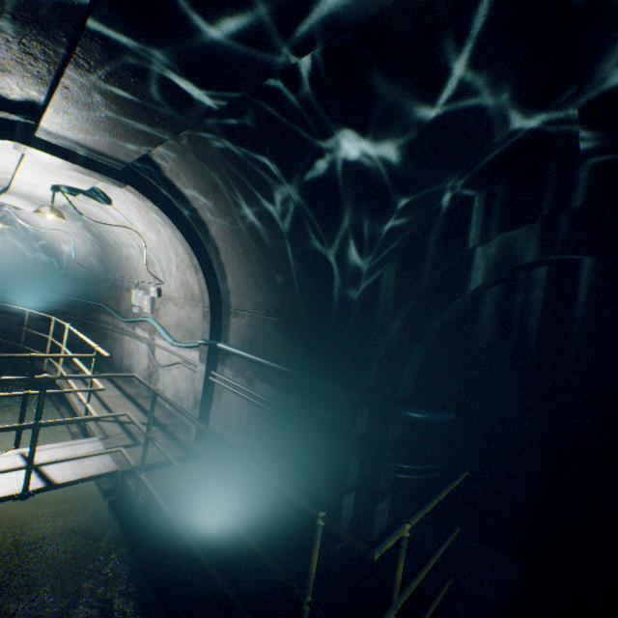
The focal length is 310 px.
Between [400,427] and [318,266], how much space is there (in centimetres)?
196

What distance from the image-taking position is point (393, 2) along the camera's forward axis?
132 centimetres

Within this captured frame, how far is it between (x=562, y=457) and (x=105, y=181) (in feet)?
18.3

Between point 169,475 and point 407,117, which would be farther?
point 169,475

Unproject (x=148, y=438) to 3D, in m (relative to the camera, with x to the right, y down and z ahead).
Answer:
(-1.82, 1.47, 3.49)

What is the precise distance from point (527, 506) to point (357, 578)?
1659 millimetres

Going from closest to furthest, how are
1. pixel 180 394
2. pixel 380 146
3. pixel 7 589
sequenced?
pixel 380 146 < pixel 7 589 < pixel 180 394

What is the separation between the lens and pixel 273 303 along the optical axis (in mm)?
4191

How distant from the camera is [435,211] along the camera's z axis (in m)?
2.75

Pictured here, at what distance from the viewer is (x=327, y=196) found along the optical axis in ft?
9.05

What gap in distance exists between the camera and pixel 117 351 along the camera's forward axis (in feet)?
27.9

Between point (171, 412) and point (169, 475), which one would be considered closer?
point (169, 475)

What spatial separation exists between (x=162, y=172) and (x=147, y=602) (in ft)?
15.6

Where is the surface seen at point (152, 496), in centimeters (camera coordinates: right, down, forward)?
(-181, 216, 355)

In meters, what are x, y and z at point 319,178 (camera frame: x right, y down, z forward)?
(0.09, -1.12, 2.66)

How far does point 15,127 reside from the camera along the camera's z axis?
125 inches

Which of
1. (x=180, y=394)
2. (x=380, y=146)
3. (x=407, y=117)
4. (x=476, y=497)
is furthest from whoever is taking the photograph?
(x=180, y=394)

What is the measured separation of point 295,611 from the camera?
2482mm

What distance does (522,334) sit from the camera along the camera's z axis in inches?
108

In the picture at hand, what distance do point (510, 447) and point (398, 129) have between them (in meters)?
2.73

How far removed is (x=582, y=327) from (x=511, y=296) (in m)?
0.56

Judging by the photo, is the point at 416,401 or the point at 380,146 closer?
the point at 380,146

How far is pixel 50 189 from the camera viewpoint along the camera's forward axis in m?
5.12
